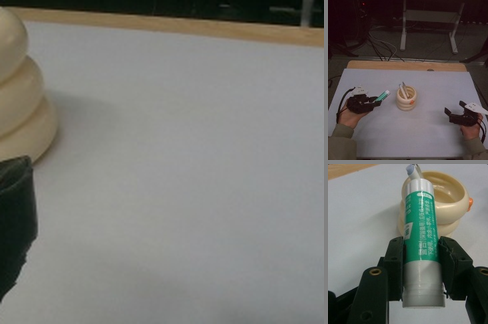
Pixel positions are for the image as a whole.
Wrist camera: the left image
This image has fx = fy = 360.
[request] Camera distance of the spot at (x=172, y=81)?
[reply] 0.330 m.
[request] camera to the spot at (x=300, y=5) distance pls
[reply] 1.605 m.
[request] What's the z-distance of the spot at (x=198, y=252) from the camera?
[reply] 0.190 m.
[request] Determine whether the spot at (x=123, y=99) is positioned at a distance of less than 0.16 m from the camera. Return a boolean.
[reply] False
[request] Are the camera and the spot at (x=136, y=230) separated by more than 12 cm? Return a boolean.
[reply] True
